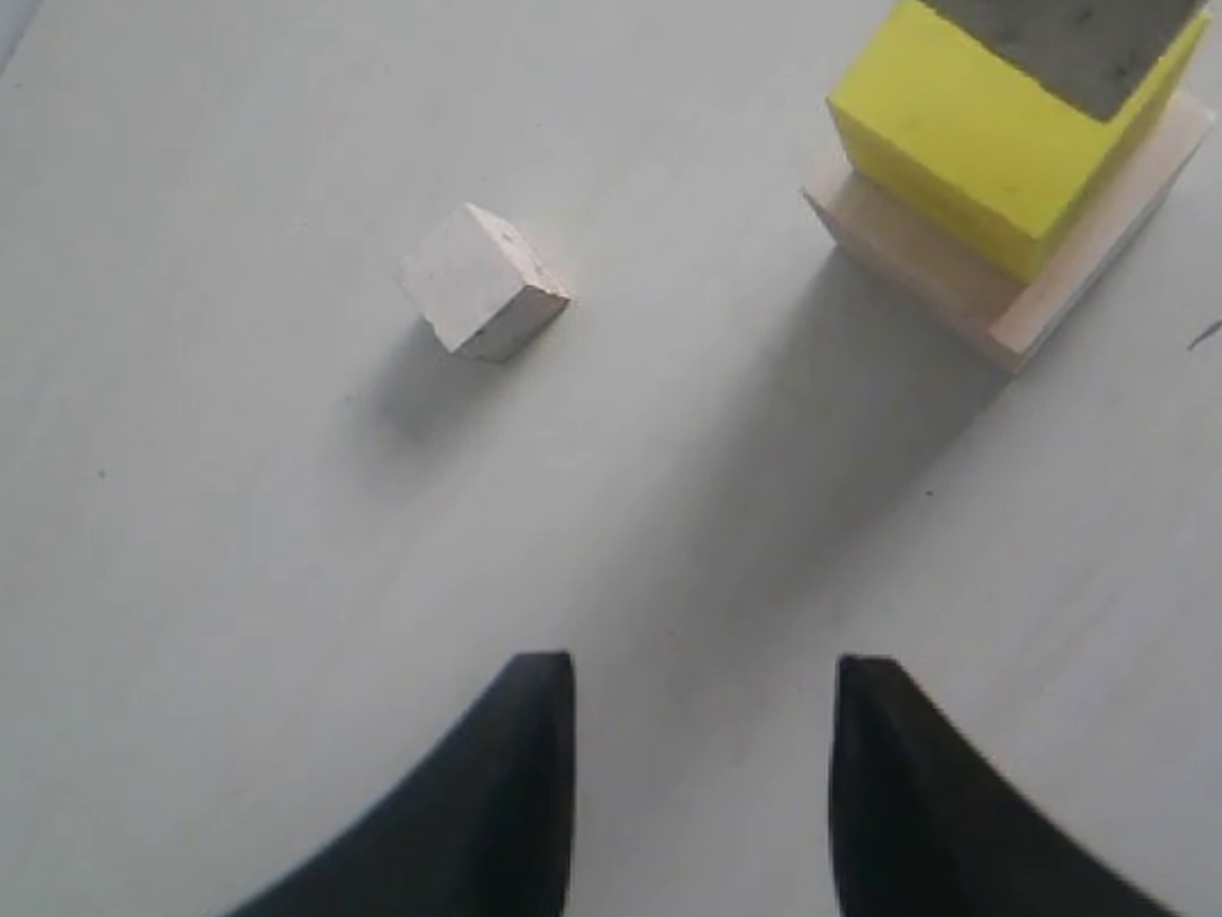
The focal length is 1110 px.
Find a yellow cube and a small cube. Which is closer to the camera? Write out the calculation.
Yellow cube: pixel (956, 130), depth ≈ 25.4 cm
Small cube: pixel (476, 281), depth ≈ 39.4 cm
Depths: 25.4 < 39.4
Closer: yellow cube
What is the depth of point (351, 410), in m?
0.451
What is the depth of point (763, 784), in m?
0.404
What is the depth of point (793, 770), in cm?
40.1
